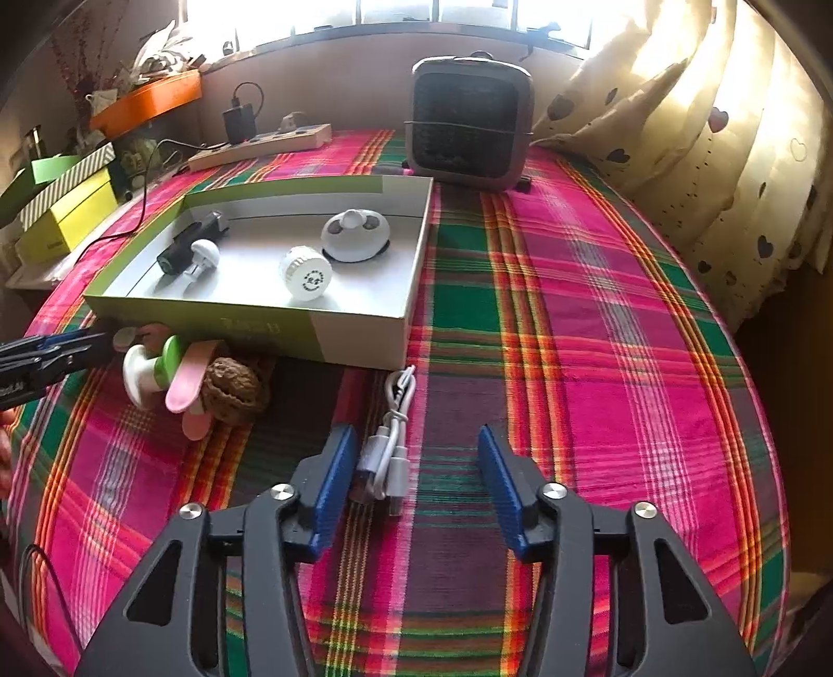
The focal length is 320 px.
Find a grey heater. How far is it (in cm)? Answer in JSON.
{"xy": [471, 125], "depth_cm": 22.8}
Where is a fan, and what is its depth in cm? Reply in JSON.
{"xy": [156, 370], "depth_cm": 11.6}
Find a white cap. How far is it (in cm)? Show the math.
Pixel: (307, 276)
Edge pixels: (289, 292), (321, 254)
Size in the image = sqrt((321 - 289)^2 + (292 - 254)^2) = 50 px
Real size: about 2.6 cm
Depth = focal length * real size / size in the image = 320 * 2.6 / 50 = 16.6 cm
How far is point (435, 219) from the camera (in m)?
0.238
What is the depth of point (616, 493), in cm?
10.9
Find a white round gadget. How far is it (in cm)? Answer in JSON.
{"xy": [357, 237], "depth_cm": 19.1}
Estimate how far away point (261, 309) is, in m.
0.122
